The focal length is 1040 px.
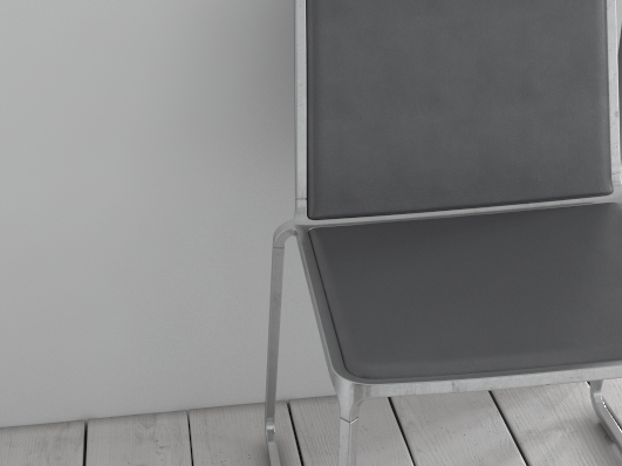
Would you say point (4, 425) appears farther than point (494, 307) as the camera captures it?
Yes

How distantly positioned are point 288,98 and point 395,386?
62 centimetres

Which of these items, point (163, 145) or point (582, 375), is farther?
point (163, 145)

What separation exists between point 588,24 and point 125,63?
64 centimetres

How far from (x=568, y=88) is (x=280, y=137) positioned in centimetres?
42

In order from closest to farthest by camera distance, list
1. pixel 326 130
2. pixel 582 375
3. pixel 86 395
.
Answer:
pixel 582 375 → pixel 326 130 → pixel 86 395

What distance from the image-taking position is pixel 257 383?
69.6 inches

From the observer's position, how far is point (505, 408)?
1.76 meters

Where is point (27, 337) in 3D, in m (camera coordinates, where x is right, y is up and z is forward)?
(-0.46, -0.17, 1.66)

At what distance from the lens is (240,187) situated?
62.9 inches

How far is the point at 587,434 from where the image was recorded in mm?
1697

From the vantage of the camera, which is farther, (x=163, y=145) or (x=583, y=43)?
(x=163, y=145)

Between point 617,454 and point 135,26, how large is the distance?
989mm

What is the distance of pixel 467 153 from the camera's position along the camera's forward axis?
1.42 metres

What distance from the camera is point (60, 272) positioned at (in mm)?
1616

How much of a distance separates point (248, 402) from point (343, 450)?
2.32 ft

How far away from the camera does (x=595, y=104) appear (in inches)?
56.2

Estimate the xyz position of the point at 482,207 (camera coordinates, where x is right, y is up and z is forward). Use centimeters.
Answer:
(23, 3, 144)

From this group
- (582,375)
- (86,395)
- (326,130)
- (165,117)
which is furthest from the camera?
(86,395)

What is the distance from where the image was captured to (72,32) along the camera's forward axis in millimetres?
1450

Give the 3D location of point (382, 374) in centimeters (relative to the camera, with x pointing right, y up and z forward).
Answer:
(7, -14, 107)

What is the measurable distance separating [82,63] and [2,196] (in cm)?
24

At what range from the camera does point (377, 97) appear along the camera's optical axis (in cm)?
139
